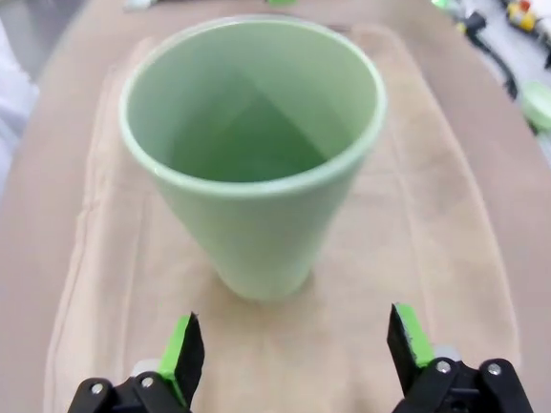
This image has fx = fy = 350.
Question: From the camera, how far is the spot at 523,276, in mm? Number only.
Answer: 240

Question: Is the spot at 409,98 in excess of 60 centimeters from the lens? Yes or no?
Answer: no

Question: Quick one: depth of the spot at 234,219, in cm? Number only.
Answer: 9.6

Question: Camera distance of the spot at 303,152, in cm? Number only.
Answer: 17.8

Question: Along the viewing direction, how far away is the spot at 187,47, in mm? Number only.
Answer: 120

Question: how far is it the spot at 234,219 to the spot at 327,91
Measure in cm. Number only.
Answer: 7.6

